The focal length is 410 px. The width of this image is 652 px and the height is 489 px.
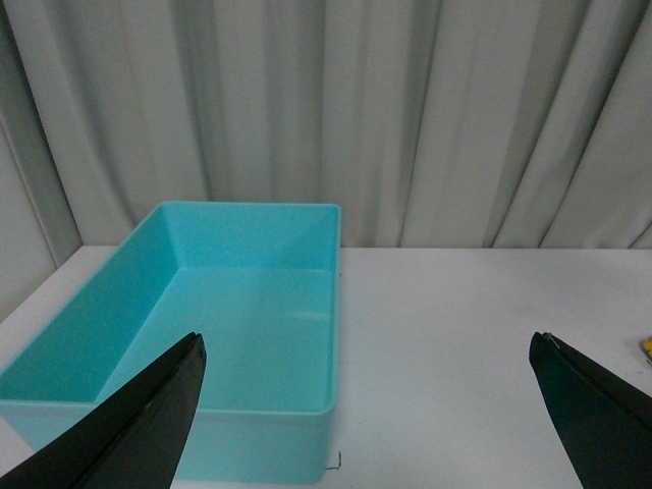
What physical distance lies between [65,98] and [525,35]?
1.825 ft

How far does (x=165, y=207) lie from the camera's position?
0.533m

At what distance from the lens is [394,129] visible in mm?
535

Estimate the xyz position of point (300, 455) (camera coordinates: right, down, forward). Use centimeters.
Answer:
(-1.8, 14.7, 29.0)

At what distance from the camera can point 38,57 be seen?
1.569 feet

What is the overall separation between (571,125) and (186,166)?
512 millimetres

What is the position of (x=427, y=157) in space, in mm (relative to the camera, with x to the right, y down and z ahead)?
(136, -125, 544)

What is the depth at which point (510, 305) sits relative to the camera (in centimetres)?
52.9

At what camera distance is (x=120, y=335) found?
16.92 inches

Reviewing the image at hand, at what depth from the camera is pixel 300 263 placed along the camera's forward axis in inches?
22.69

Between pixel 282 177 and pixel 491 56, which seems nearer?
pixel 491 56

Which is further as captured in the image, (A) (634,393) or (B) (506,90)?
(B) (506,90)

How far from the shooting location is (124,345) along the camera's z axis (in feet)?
1.438

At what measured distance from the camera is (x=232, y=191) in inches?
22.93

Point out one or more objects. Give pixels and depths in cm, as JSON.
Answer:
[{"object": "teal bin", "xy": [243, 207], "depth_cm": 53.1}]

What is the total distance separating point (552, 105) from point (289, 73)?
33.4 centimetres

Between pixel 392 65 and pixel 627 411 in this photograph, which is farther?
pixel 392 65

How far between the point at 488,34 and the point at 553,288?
1.126 ft
